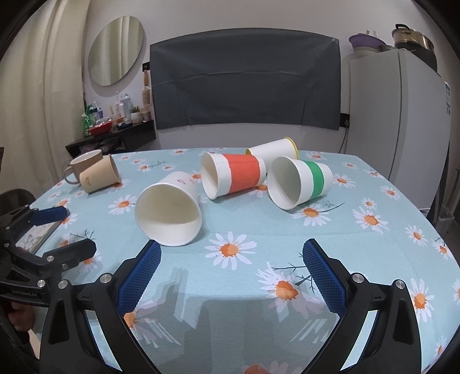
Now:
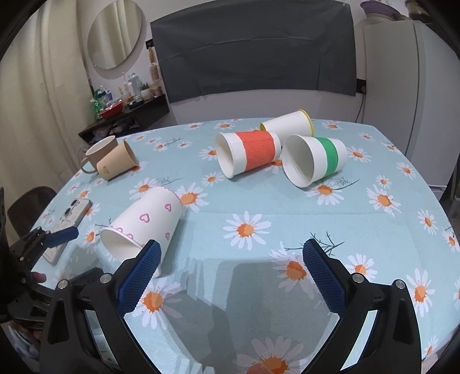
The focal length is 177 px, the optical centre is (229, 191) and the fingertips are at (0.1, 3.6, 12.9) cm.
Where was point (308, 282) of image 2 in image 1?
[301, 300]
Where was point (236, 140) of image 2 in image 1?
[222, 160]
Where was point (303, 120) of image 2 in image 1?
[289, 147]
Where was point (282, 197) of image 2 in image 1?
[267, 219]
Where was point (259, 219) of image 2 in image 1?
[244, 240]
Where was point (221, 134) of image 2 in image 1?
[207, 154]
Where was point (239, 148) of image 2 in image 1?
[224, 167]
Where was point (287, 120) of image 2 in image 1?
[273, 147]
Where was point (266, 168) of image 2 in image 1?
[250, 192]
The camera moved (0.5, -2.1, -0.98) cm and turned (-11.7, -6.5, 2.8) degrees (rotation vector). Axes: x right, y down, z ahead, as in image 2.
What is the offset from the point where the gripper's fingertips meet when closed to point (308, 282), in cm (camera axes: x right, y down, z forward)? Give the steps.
Match in image 1: (301, 300)
Lens distortion: too large to triangulate
Estimated depth ~ 14.3 cm
Right of the camera ~ 7.6 cm
Down from the camera ~ 8.8 cm
Offset = (right, down, depth) - fingertips = (7.6, 8.8, 14.3) - (0.1, 3.6, 12.9) = (7.5, 5.2, 1.4) cm
Would the fingertips close on that exact spot? no
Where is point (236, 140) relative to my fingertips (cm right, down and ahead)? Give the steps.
Match in image 1: (222, 160)
Lens distortion: small
With the camera's turn undone = (222, 160) rotated by (11.7, 6.5, -2.8) degrees = (240, 121)
Parallax in y = 121 - 140 = -19 px
Pixels from centre = 121 - 191 = -70 px
Depth = (focal length * move down - pixels from centre * move ahead) / parallax = (177 * (-2.1) - (-70) * (-0.98)) / (-19) = (-371.7 - 68.6) / (-19) = -440.3 / (-19) = 23.2 cm
Right of the camera ~ 1.0 cm
Down from the camera ~ -6.9 cm
Offset = (right, down, depth) - fingertips = (1.0, -6.9, 23.2) - (0.1, 3.6, 12.9) = (0.9, -10.5, 10.3) cm
Would the fingertips close on that exact spot? no
